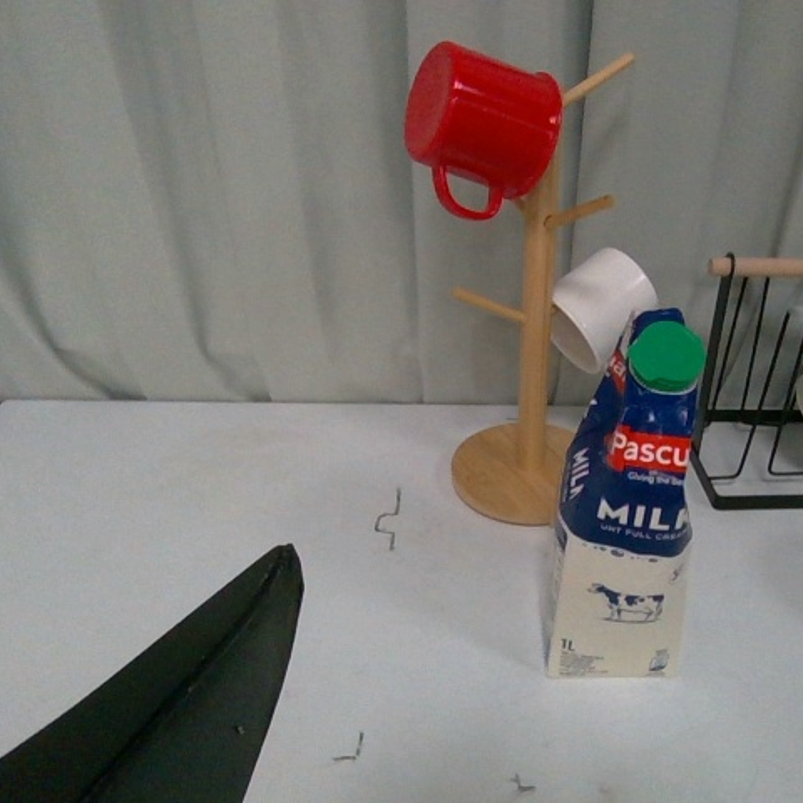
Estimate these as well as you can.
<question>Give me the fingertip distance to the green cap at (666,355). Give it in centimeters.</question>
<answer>20.0 cm</answer>
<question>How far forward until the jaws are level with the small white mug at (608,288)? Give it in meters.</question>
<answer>0.373 m</answer>
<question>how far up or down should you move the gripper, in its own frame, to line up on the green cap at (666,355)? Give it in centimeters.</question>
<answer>down by 5.3 cm</answer>
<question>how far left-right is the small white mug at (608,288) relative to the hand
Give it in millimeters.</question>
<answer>right by 67 mm</answer>
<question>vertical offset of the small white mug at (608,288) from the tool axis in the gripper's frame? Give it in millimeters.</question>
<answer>down by 91 mm</answer>
